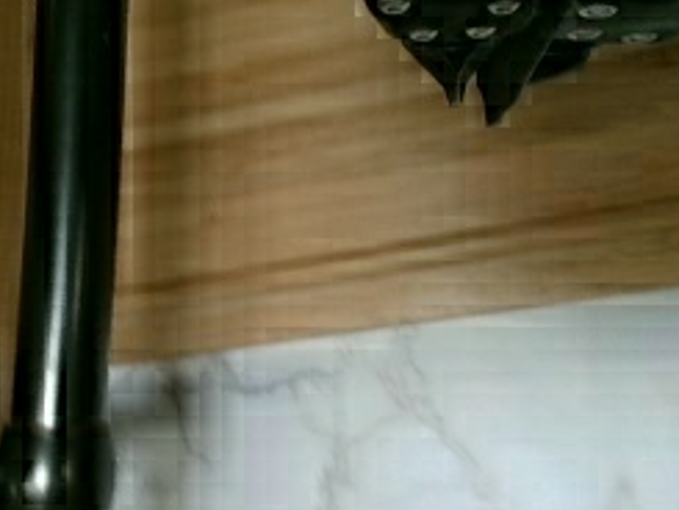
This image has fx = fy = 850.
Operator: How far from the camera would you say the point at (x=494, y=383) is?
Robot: 0.263 meters, roughly.
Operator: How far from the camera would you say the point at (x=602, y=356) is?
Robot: 0.256 meters, roughly.
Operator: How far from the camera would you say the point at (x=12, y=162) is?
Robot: 0.266 meters, roughly.
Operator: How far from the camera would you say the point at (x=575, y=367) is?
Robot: 0.257 meters, roughly.
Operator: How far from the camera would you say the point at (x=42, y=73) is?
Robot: 0.204 meters, roughly.
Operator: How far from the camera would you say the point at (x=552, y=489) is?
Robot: 0.258 meters, roughly.
